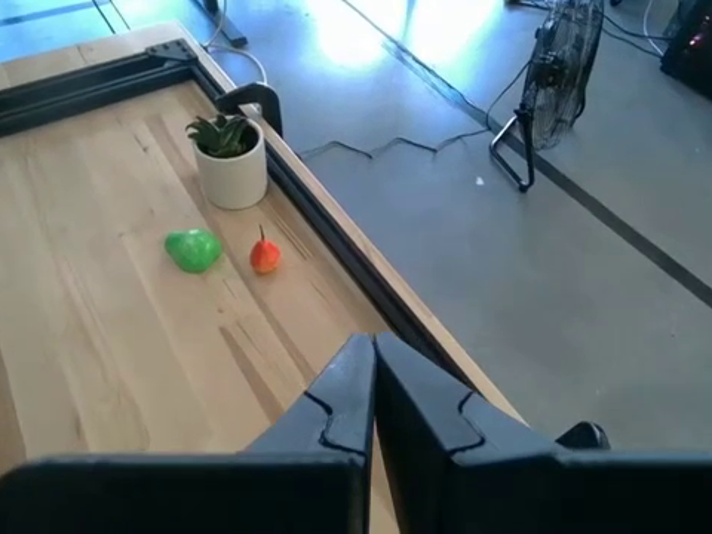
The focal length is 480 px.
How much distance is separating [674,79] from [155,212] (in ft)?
9.08

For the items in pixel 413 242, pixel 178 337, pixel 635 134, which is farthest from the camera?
pixel 635 134

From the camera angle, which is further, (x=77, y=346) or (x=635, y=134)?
(x=635, y=134)

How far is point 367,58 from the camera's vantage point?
7.854ft

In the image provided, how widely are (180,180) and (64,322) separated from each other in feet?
0.69

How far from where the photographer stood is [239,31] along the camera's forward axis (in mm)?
2453

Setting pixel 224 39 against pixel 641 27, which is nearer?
pixel 224 39

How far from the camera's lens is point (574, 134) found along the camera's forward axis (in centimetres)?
211.7

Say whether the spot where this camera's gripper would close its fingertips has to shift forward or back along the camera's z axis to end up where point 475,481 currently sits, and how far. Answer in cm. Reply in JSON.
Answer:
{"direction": "back", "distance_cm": 5.8}

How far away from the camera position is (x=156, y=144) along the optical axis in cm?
59.9

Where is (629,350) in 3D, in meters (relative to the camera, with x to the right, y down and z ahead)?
(0.825, 0.253, 1.481)

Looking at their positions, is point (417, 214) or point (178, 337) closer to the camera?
point (178, 337)

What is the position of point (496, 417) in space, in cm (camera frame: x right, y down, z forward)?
(1.9, 2.1, 6.8)

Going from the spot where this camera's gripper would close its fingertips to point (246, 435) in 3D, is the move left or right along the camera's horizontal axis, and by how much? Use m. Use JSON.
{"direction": "left", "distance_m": 0.095}

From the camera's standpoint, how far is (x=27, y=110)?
605 mm

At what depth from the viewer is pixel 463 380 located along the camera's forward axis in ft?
1.39

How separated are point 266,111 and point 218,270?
269 millimetres

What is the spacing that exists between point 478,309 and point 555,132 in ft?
2.76

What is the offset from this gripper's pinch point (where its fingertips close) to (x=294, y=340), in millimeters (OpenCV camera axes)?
(-63, 50, 337)

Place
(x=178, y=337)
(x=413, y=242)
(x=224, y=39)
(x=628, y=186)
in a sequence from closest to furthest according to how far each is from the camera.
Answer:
1. (x=178, y=337)
2. (x=413, y=242)
3. (x=628, y=186)
4. (x=224, y=39)

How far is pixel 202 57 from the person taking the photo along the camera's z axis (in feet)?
2.28

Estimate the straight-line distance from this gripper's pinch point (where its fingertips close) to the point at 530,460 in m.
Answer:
0.07

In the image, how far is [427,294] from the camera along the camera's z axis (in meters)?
1.55

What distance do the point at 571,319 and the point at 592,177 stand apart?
2.360 feet

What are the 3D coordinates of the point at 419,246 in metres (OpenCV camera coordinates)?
(0.215, -0.069, 1.668)

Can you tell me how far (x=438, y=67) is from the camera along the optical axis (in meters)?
2.38

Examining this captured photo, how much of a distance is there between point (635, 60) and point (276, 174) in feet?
8.71
